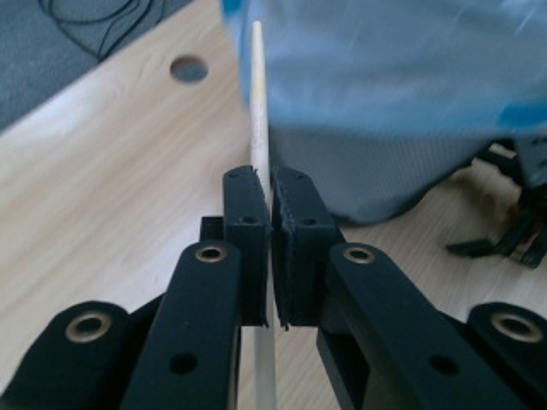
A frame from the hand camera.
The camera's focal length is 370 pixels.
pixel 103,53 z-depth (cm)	130.0
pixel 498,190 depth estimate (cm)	45.2
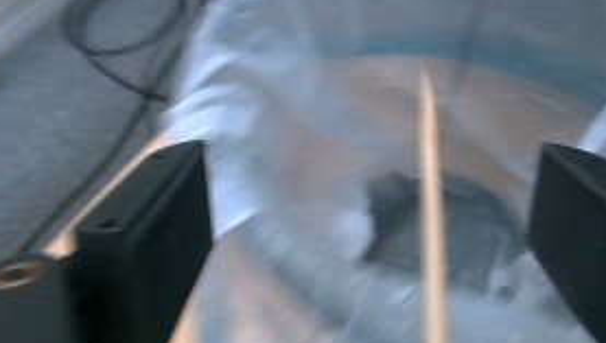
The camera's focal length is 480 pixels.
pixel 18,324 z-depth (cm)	6.3
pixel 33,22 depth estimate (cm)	161.8
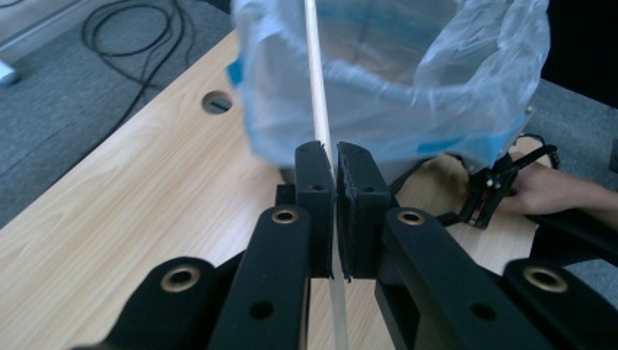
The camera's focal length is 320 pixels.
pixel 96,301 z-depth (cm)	36.4
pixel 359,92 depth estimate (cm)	19.4
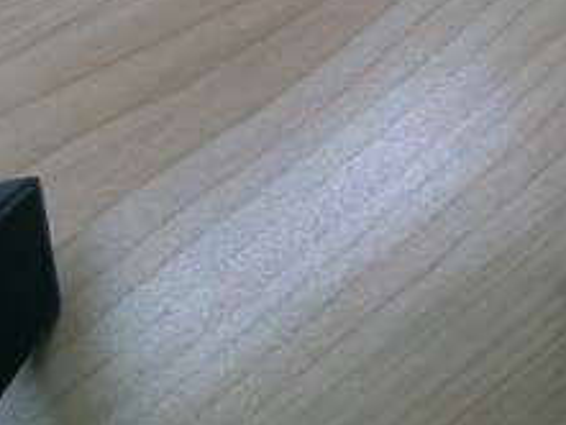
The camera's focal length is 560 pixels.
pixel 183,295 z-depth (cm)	12.2
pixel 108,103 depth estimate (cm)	13.5
